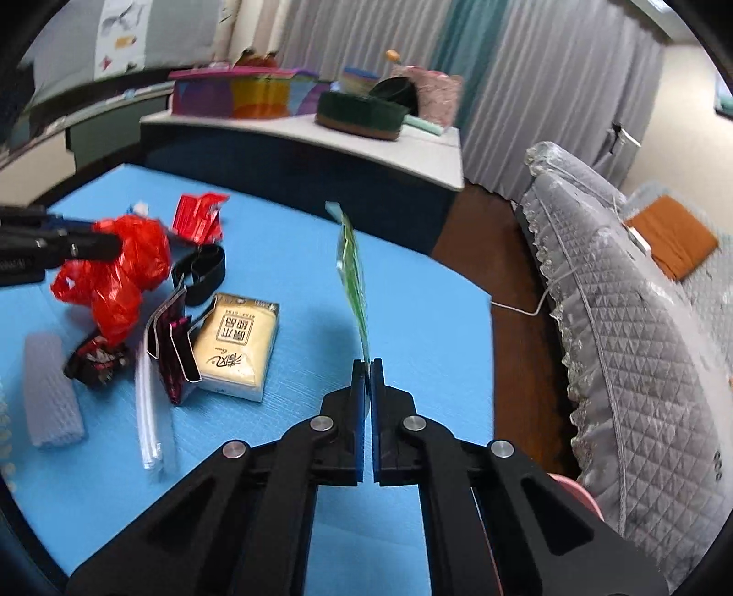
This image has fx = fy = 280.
[request] Locate the dark pink-lined wrapper with one point. Format: JSON
[reply] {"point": [172, 362]}
[request] What's the distance from my viewpoint to the surface at <216, 354>? [cm] No need to be exact. Format: JSON
[reply] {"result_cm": 16}
[request] checking depth order, the surface at <389, 293> or the surface at <347, 400> nearer the camera? Format: JSON
[reply] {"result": "surface at <347, 400>"}
